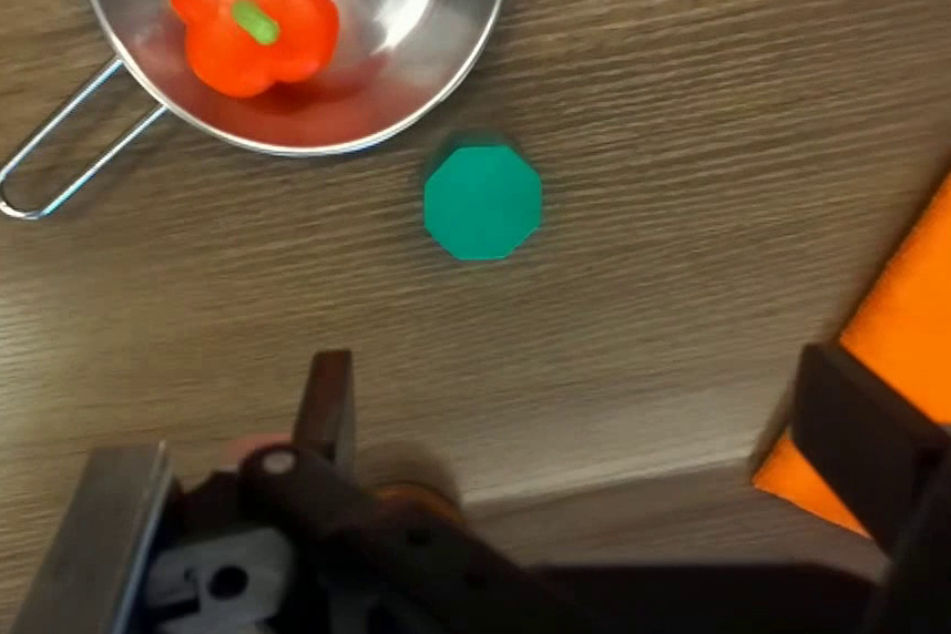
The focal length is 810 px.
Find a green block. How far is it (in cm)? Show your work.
Pixel: (483, 182)
Edge pixels: (482, 140), (482, 259)
Apparent size = 259 - 140 = 119 px
True size ≈ 4.0 cm
Distance = focal length × true size / apparent size = 810 × 4.0 / 119 = 27.2 cm
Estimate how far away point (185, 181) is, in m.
0.32
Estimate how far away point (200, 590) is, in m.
0.11
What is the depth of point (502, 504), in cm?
36.2
